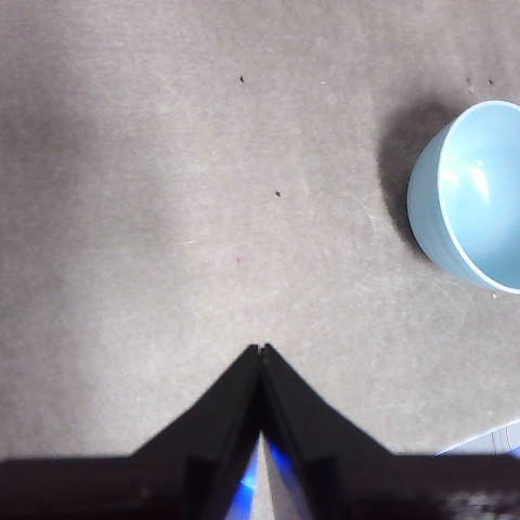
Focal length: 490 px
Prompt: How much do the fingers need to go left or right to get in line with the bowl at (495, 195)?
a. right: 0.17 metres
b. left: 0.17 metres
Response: a. right: 0.17 metres

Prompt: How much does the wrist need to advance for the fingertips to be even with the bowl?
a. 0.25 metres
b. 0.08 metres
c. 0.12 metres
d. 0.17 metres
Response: a. 0.25 metres

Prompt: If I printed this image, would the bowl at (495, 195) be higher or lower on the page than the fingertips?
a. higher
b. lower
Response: a. higher

